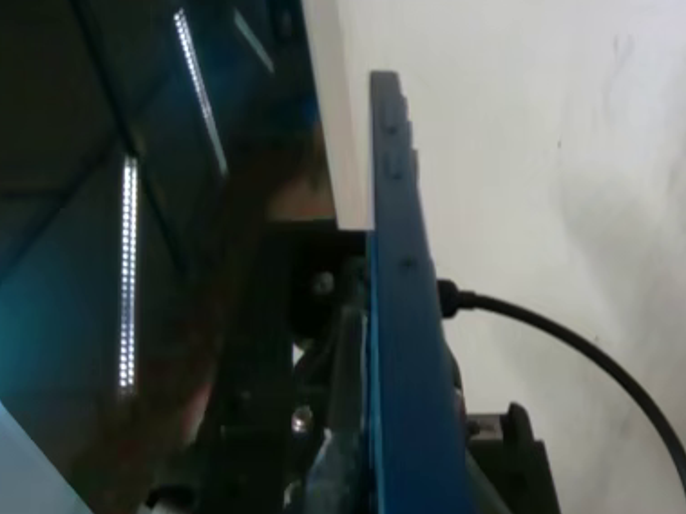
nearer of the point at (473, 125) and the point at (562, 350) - The point at (473, 125)
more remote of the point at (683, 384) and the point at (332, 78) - The point at (683, 384)
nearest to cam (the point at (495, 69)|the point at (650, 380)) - The point at (495, 69)
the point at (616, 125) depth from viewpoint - 36.4 cm
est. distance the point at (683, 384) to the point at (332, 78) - 43.3 cm
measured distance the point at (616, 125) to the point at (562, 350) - 22.6 cm
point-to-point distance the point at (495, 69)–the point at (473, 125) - 4.0 cm
